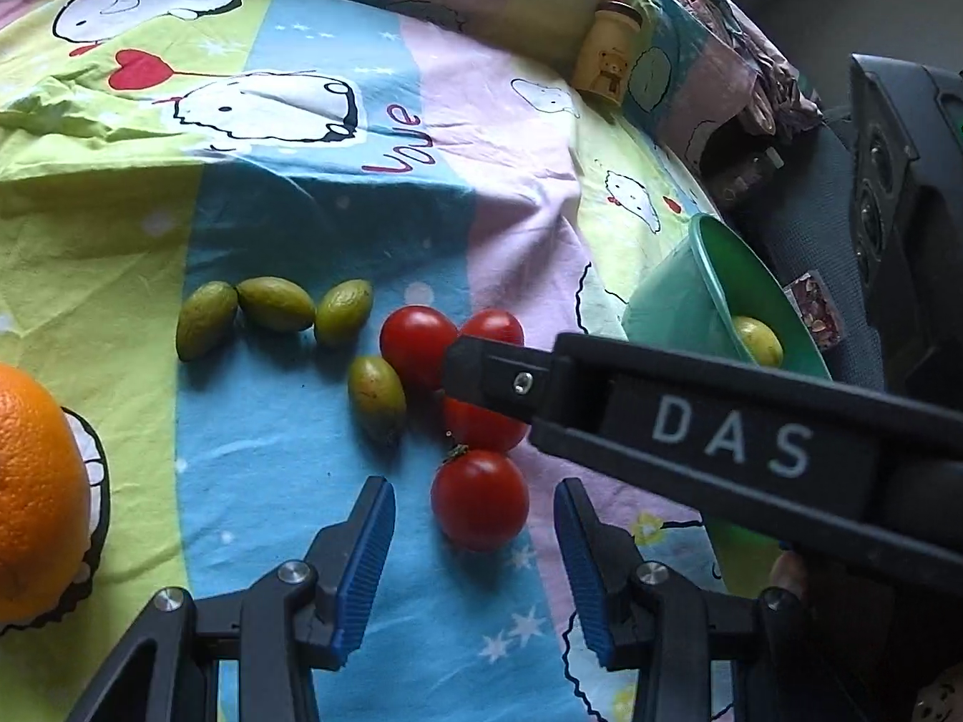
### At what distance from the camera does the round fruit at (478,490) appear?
Somewhere near 5.2 in.

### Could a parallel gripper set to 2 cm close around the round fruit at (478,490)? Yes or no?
No.

